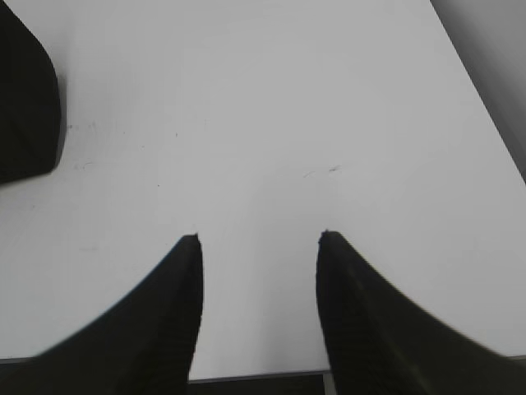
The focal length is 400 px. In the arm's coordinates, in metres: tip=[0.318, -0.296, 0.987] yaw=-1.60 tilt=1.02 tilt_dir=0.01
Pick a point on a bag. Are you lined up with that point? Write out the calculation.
Bag: pixel (25, 107)
Where the gripper would land if it went straight down: (272, 377)
Error right in the image ≈ -0.213 m
Error up in the image ≈ 0.214 m
Image right, in the arm's axes = (cos(yaw), sin(yaw)) = (cos(-1.60), sin(-1.60)) = (-0.029, -1.000)
Image up, in the arm's axes = (-sin(yaw), cos(yaw)) = (1.000, -0.029)
Move = error right × image right + error up × image up = -0.213 × (-0.029, -1.000) + 0.214 × (1.000, -0.029) = (0.220, 0.207) m
New position = tip + move = (0.318, -0.296) + (0.220, 0.207) = (0.538, -0.089) m
Length of the move = √(0.220² + 0.207²) = 0.302 m
Lined up (within 0.02 m)? 0.302 ≥ 0.02, so no
